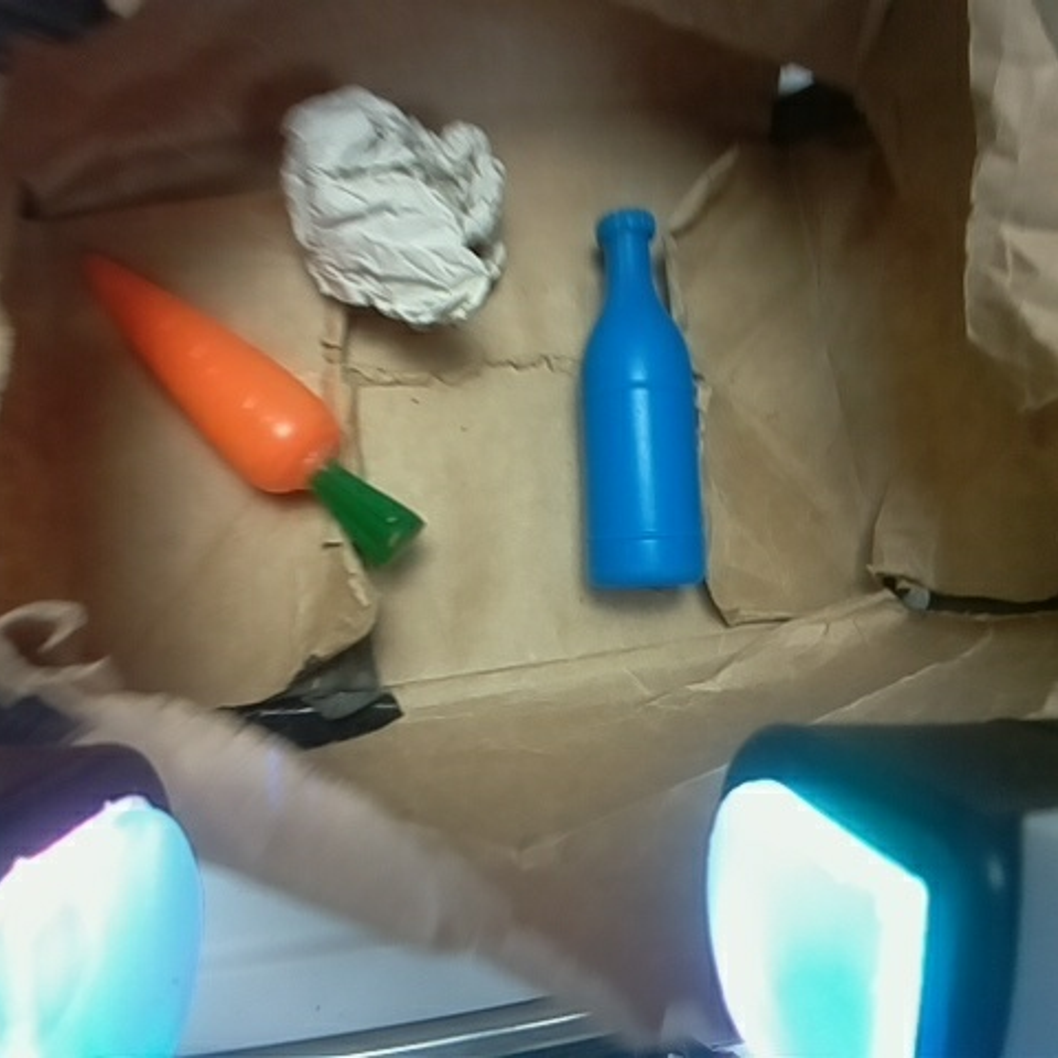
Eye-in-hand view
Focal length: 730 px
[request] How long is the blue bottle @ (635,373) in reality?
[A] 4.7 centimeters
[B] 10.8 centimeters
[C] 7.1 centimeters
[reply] B
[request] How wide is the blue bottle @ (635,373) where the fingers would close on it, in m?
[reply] 0.031 meters.
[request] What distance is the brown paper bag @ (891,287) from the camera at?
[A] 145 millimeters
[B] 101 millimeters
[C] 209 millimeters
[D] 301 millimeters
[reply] C
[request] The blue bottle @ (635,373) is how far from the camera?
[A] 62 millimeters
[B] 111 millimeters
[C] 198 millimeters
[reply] C
